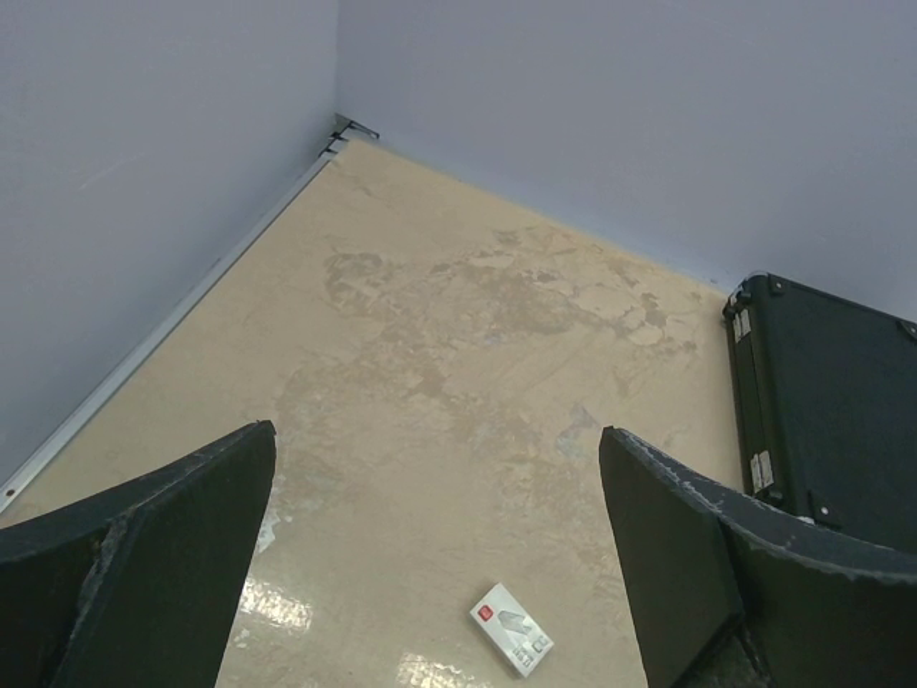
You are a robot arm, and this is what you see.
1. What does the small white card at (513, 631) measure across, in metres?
0.030 metres
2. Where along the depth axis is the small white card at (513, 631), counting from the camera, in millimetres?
370 millimetres
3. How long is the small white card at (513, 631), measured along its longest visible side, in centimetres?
5.4 centimetres
